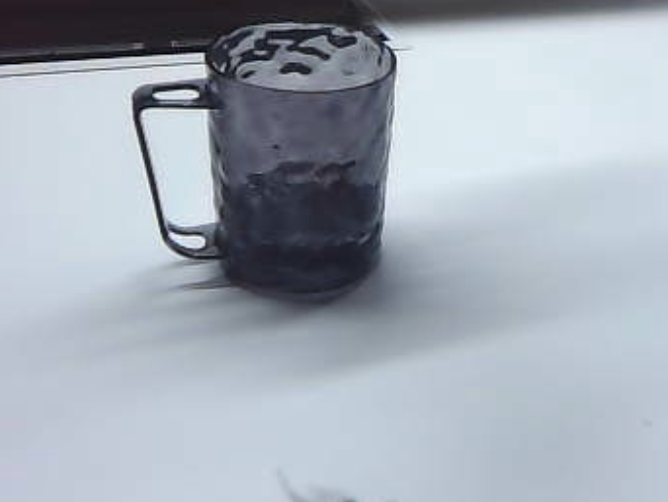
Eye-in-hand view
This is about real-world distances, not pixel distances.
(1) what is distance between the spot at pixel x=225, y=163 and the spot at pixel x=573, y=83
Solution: 32.7 centimetres
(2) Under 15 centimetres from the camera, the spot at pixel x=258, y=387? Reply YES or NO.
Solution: NO
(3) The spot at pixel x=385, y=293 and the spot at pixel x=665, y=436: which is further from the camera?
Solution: the spot at pixel x=385, y=293
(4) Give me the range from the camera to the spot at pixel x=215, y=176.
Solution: 37.9 centimetres
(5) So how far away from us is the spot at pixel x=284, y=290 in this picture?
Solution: 38.9 centimetres
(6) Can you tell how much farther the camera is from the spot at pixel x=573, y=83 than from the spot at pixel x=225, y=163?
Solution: 23.6 centimetres
